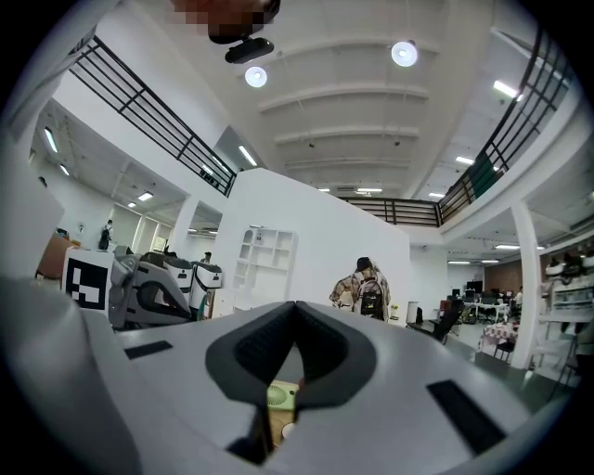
Find the real distance, not the image one, between the spot at (310, 135) and the spot at (347, 140). (Unit: centimetres) Digits only. 138
The spot at (326, 123) — depth? (Unit: centimetres) Digits only. 411
Range to the spot at (347, 140)? (Unit: centimetres) Digits only. 447
Which one is more in the foreground, the spot at (389, 218) or the spot at (348, 236)? spot at (348, 236)
camera distance: the spot at (283, 192) less than the spot at (310, 135)? yes
Less than 200 cm from the camera: is that where the spot at (278, 137) is? no
Length of the straight line joining the spot at (283, 192) and the spot at (348, 236)? (Unit: centimetres) Digits only. 153
